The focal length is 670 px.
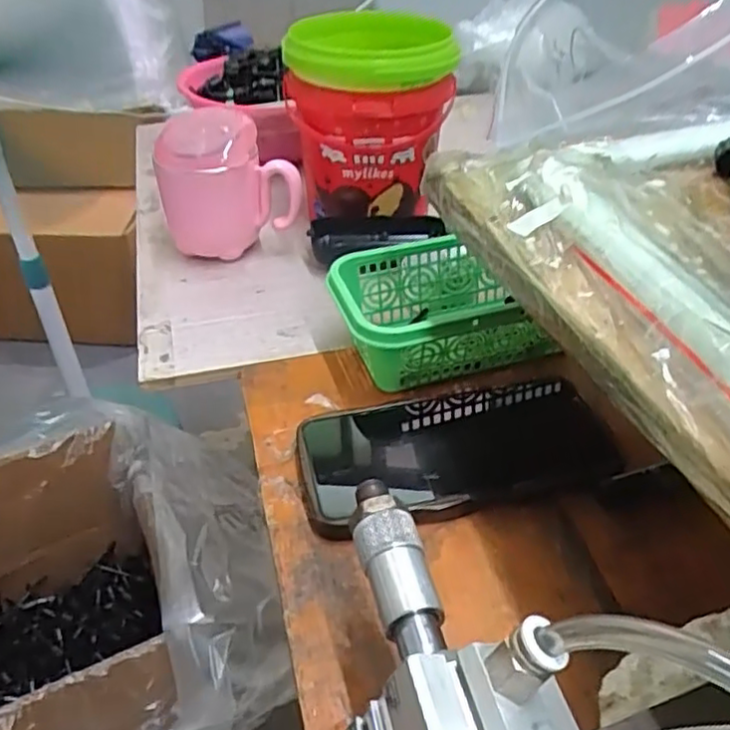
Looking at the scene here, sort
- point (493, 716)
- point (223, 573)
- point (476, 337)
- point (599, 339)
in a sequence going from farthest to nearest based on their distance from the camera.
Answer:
point (223, 573), point (476, 337), point (599, 339), point (493, 716)

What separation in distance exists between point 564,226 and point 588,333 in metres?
0.062

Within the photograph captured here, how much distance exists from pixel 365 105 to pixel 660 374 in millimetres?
337

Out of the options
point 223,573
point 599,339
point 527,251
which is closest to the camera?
point 599,339

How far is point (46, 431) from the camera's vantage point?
79.7 centimetres

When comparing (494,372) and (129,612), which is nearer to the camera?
(494,372)

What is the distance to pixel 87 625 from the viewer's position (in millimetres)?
798

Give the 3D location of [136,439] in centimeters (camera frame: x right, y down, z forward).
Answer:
(-25.7, 8.4, 75.0)

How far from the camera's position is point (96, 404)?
0.802 meters

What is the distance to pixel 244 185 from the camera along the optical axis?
498mm

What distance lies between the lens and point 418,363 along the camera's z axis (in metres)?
0.397

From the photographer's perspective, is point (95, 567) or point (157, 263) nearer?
point (157, 263)

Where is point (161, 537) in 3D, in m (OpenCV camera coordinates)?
(-0.172, 0.145, 0.564)

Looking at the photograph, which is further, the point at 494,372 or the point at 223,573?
the point at 223,573

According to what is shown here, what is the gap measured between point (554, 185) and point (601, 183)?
23 mm

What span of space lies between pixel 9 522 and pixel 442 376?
60.5 cm

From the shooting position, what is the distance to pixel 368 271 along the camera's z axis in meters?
0.436

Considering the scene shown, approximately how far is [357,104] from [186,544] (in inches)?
14.67

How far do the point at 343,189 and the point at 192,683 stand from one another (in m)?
0.414

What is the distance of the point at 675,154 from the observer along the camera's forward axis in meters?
0.331

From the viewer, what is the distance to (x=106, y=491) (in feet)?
2.646

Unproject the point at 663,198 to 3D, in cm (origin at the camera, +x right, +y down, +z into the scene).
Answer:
(13.4, -7.5, 29.9)

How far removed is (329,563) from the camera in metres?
0.320
